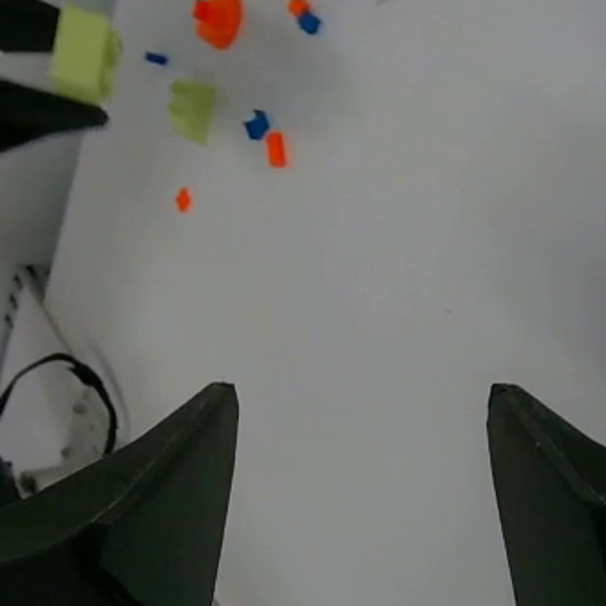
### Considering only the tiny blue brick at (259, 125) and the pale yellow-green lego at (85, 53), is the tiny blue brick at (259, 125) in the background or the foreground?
the background

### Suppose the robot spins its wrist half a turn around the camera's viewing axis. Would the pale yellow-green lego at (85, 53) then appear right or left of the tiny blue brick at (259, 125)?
right

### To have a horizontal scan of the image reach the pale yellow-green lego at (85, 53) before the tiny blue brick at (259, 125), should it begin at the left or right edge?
left

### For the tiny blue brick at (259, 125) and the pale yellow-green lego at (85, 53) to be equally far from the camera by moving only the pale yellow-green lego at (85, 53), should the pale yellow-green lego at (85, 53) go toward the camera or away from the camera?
away from the camera

